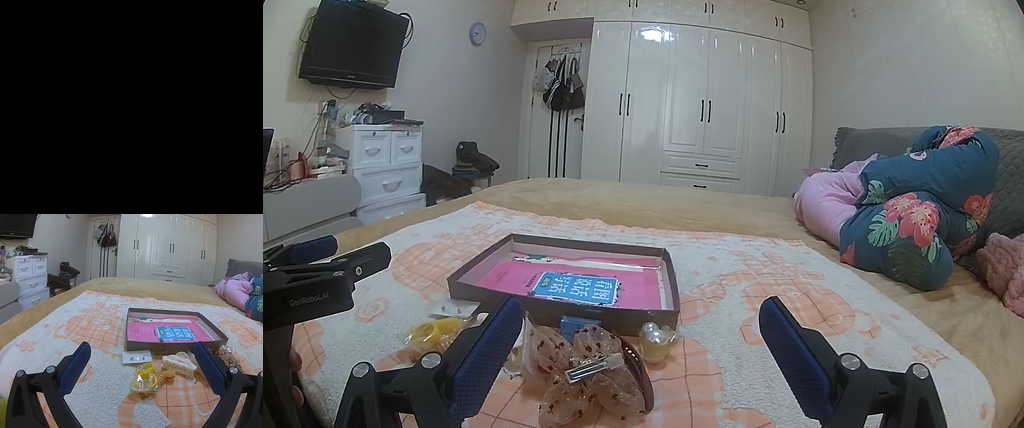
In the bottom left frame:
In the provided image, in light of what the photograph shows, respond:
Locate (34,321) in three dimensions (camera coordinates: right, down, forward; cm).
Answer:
(-36.2, 1.4, 36.7)

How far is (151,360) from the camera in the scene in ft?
0.855

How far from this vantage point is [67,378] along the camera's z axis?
2.74 inches

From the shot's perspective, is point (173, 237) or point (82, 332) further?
point (173, 237)

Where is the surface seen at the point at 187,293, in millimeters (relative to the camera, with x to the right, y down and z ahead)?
(503, -244, 1038)

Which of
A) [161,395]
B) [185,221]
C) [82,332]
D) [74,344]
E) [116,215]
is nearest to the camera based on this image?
[161,395]

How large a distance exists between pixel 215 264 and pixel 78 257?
3.373 meters

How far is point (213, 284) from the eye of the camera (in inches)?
98.45

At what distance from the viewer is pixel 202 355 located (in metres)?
0.089

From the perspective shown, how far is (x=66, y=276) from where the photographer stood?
6.473 feet

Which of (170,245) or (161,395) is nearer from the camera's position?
(161,395)

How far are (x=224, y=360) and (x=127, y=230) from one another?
289.8cm

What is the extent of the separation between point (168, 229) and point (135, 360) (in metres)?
2.915

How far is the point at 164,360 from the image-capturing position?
24.5cm

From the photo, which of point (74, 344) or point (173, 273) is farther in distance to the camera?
point (173, 273)

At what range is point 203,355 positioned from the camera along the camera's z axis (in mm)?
87

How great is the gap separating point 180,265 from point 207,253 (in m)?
0.774

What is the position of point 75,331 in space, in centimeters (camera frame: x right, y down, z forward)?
(-17.4, 3.6, 36.2)

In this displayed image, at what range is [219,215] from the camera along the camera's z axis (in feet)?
5.378

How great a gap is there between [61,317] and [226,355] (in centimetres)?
51.8

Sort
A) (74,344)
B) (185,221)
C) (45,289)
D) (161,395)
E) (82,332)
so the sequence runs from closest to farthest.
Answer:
(161,395)
(74,344)
(82,332)
(45,289)
(185,221)

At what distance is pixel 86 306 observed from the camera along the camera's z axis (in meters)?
0.554

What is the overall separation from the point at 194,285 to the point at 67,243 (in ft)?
8.335
